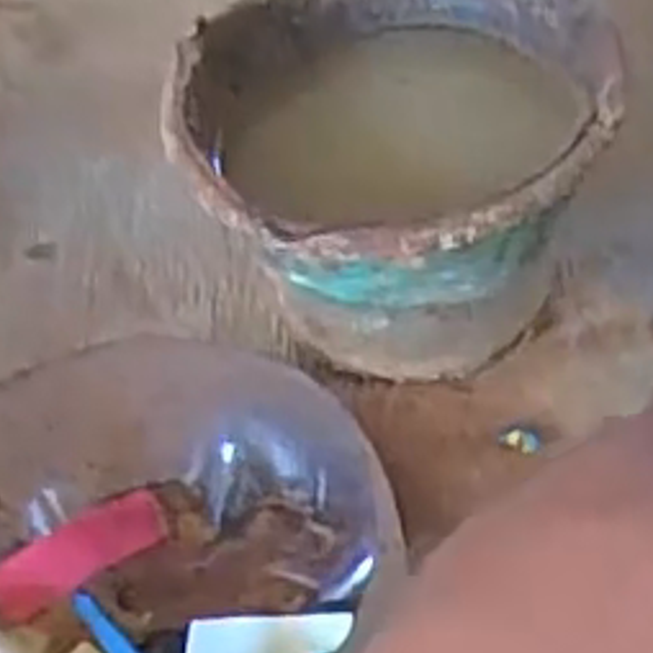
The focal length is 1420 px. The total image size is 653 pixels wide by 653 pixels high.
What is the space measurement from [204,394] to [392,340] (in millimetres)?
126

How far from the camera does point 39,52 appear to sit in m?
1.143

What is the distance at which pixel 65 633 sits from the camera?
2.423 ft

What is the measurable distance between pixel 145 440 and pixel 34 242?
11.06 inches

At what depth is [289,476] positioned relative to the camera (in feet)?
2.487

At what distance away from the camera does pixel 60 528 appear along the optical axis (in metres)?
0.777

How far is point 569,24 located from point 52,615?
428 mm

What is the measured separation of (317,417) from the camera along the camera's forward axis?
699 millimetres

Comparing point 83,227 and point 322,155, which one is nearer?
point 322,155

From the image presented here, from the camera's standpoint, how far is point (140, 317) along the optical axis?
0.937 meters

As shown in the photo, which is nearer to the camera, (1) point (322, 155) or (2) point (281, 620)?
(2) point (281, 620)

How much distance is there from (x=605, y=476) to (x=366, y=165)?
0.709 meters

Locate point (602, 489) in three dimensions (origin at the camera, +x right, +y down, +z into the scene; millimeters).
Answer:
(34, 20, 174)

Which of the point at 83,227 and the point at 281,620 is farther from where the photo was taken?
the point at 83,227

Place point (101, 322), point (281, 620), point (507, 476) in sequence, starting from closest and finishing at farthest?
1. point (281, 620)
2. point (507, 476)
3. point (101, 322)

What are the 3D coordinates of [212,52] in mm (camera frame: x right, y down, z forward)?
(-64, -155, 813)

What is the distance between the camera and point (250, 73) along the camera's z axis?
0.831 m

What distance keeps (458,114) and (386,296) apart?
0.162m

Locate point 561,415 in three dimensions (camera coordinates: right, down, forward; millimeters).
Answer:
(136, 52, 818)

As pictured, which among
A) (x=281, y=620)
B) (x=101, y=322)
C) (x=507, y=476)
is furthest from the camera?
(x=101, y=322)

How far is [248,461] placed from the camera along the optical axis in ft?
2.484

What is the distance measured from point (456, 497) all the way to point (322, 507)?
0.079m

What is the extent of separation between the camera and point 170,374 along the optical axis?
2.387ft
